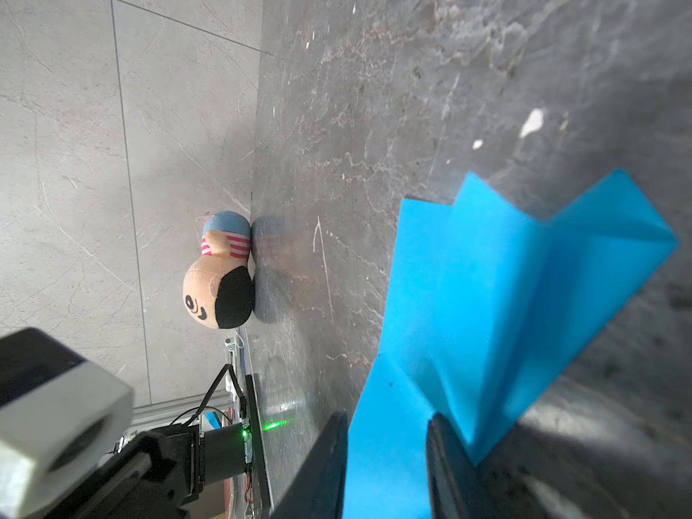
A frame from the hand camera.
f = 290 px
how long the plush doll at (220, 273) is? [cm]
16.8 centimetres.
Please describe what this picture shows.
A gripper with dark fingers is positioned at a folded blue sheet on a dark, marked surface, with a small doll and some equipment near a pale tiled area in the background.
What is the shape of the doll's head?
The doll's head is rounded.
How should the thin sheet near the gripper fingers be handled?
Gently, to avoid tearing or creasing it.
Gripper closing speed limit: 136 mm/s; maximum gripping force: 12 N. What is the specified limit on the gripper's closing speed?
136 mm/s
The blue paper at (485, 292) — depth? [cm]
7.9 centimetres.
